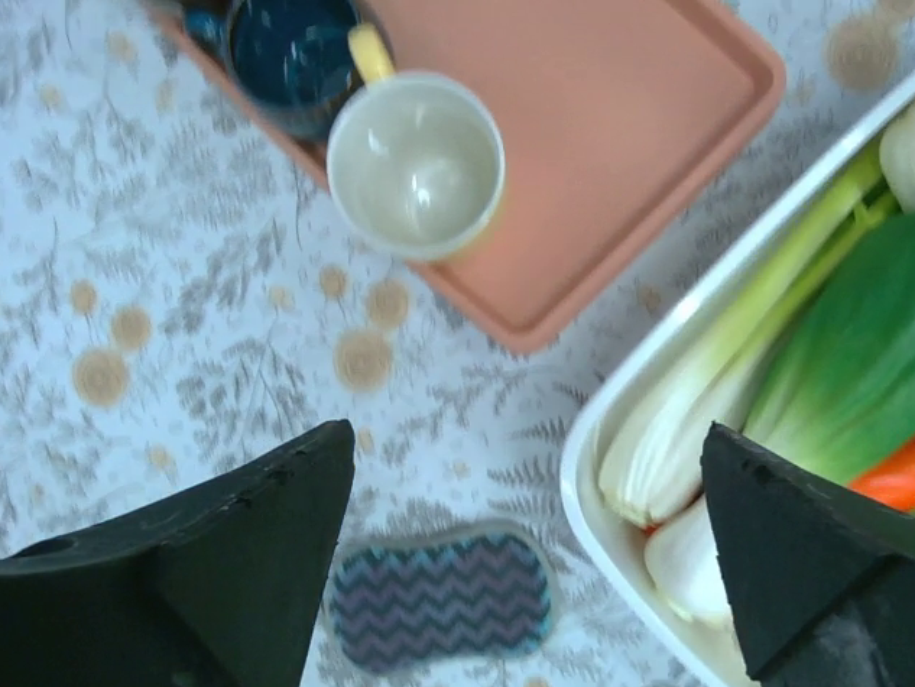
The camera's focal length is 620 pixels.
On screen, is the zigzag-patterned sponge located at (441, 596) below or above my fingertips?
below

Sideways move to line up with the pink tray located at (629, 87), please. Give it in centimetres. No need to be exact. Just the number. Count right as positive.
6

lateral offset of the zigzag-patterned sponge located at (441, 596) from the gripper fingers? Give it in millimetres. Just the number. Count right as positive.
-55

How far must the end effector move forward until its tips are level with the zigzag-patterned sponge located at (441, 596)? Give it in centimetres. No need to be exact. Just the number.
5

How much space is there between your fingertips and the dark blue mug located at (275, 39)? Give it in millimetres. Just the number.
318

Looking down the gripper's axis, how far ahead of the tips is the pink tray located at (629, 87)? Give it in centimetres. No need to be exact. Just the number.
28

